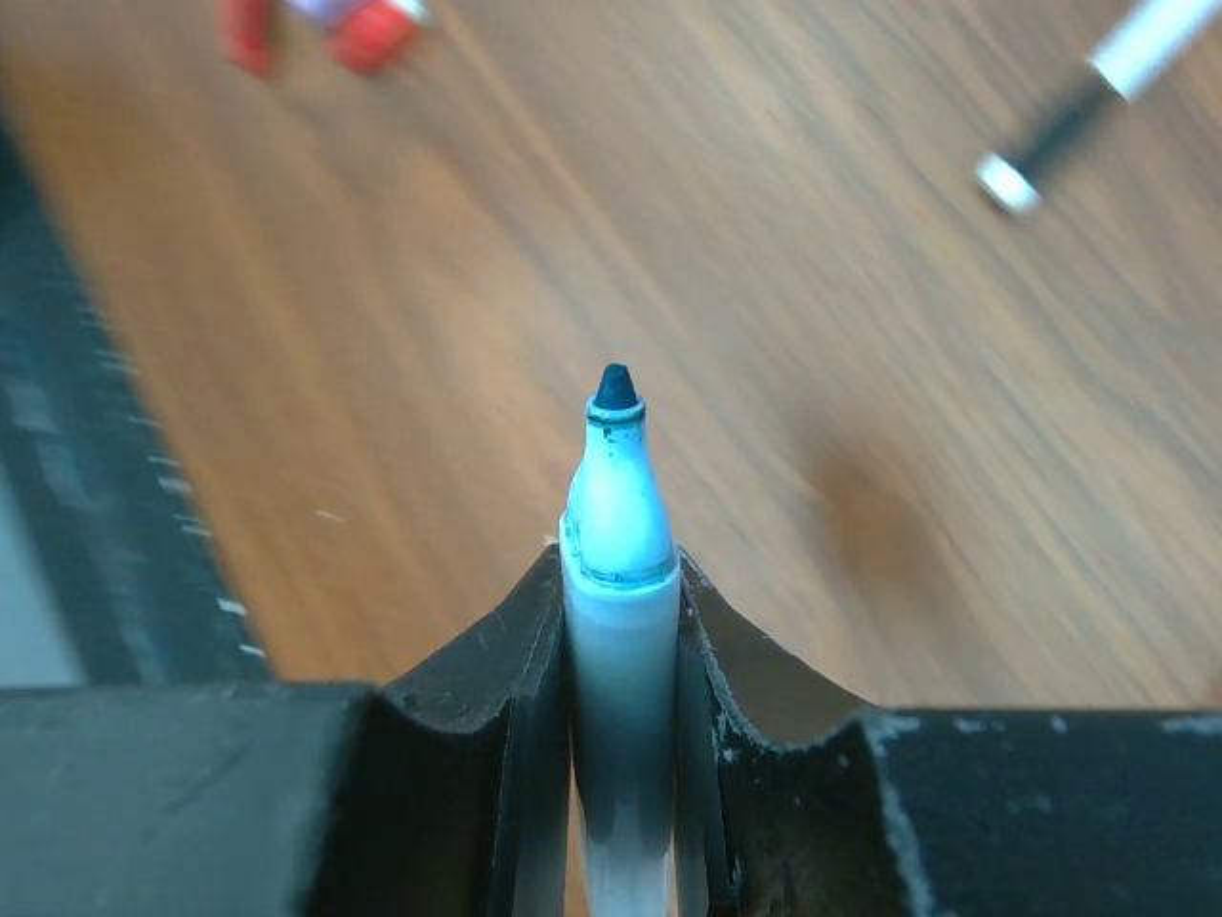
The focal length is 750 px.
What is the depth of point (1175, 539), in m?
0.219
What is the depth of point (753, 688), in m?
0.078
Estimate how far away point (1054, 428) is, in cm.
22.9
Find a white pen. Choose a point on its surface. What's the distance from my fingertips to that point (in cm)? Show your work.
Where the fingertips would meet: pixel (619, 560), depth ≈ 14.9 cm
White pen: pixel (617, 545), depth ≈ 9.7 cm
Forward = object depth − fingertip depth = 9.7 − 14.9 = -5.2 cm
Right of the fingertips ≈ 0.0 cm
Down from the fingertips ≈ -0.8 cm
Total distance = √(forward² + right² + down²) = √((-5.2)² + 0.0² + (-0.8)²) = 5.3 cm
